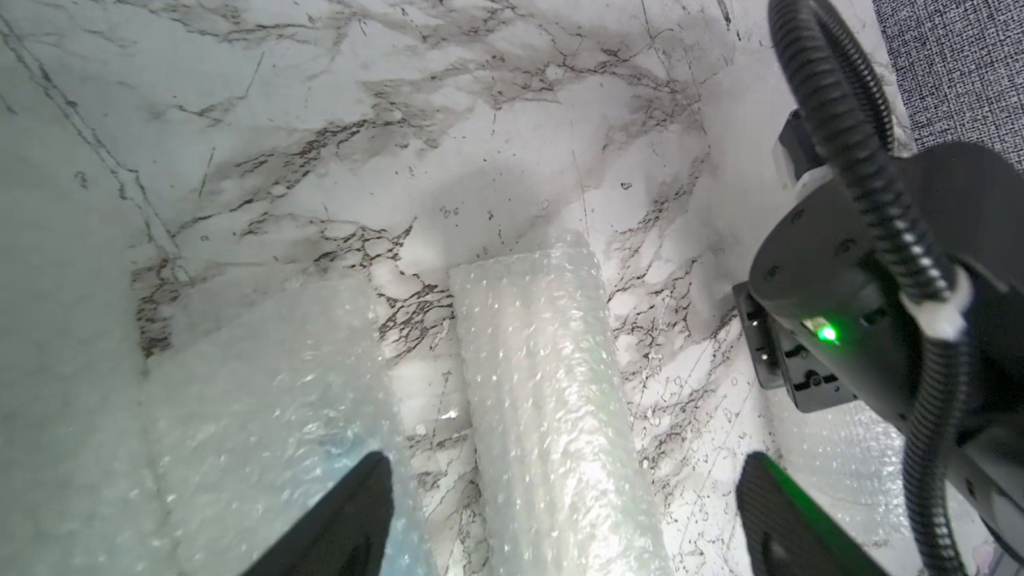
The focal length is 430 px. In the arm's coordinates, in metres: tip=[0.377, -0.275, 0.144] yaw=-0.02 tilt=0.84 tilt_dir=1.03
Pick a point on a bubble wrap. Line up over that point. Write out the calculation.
Bubble wrap: at (572, 519)
Where the gripper would land: (424, 400)
Offset right in the picture: about 0.043 m
Offset up in the picture: about -0.035 m
Picture right, in the arm's axes = (cos(yaw), sin(yaw)) = (cos(-0.02), sin(-0.02)) = (1.000, -0.020)
Picture up, in the arm's axes = (-sin(yaw), cos(yaw)) = (0.020, 1.000)
Move = offset right * picture right + offset up * picture up = 0.043 * (1.000, -0.020) + (-0.035) * (0.020, 1.000) = (0.042, -0.036) m
Target = tip + move = (0.377, -0.275) + (0.042, -0.036) = (0.419, -0.311) m
Length of the move = sqrt(0.042^2 + (-0.036)^2) = 0.055 m
Already lined up (within 0.02 m)? 0.055 >= 0.02, so no
